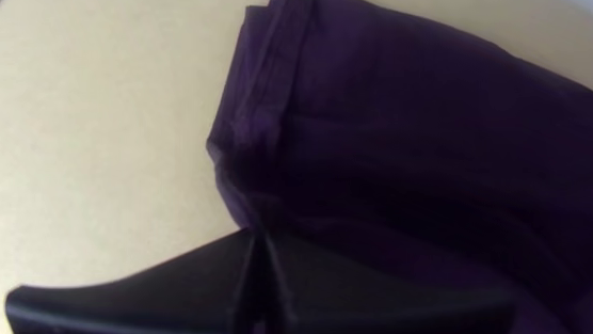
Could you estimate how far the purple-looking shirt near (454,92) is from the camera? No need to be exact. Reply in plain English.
The estimated depth of the purple-looking shirt near (454,92) from the camera is 24 cm.
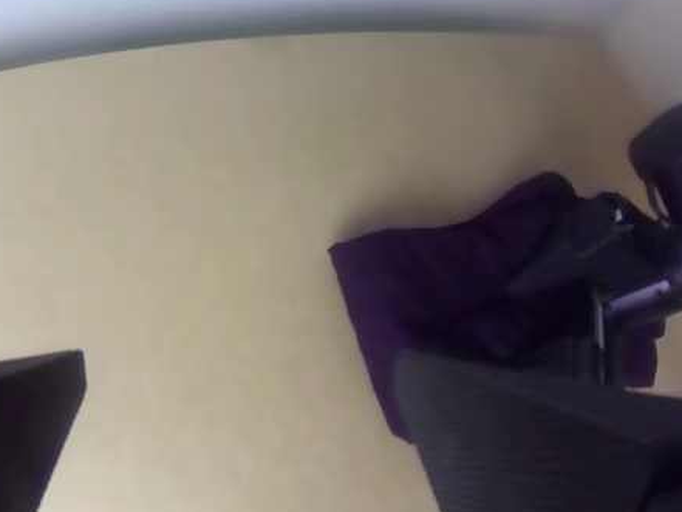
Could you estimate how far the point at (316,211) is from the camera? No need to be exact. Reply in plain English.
The estimated depth of the point at (316,211) from the camera is 43 cm.
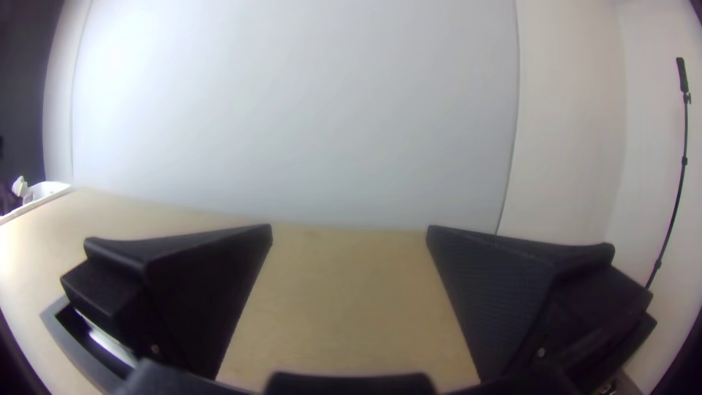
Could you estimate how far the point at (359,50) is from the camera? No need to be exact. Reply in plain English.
The estimated depth of the point at (359,50) from the camera is 62 cm.
